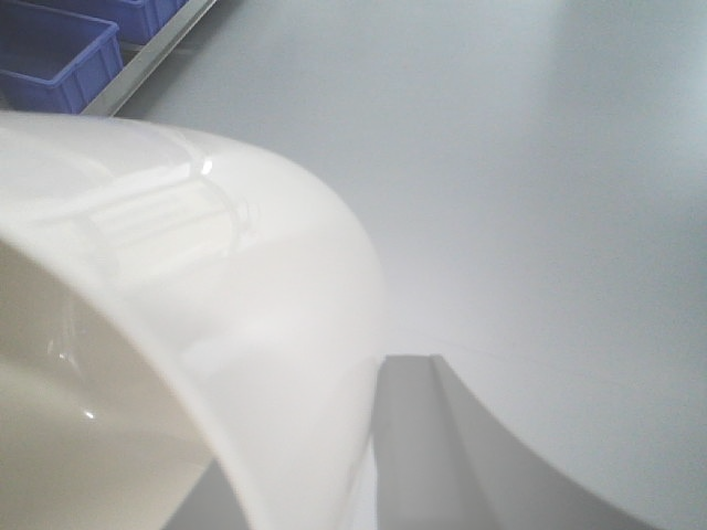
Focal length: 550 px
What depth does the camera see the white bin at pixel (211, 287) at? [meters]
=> About 0.09 metres
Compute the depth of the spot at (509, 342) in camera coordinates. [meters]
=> About 1.19 metres
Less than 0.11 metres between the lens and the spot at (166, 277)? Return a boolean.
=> True
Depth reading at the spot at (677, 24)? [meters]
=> About 2.04 metres
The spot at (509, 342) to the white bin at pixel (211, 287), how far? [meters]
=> About 1.18 metres
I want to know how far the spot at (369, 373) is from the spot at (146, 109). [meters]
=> About 2.38 metres
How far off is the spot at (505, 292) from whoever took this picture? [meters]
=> About 1.21 metres
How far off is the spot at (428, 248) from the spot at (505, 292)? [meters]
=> About 0.21 metres
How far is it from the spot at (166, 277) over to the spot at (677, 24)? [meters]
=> About 2.46 metres
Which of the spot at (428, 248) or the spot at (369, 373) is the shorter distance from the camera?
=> The spot at (369, 373)
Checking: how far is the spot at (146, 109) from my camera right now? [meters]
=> About 2.27 metres
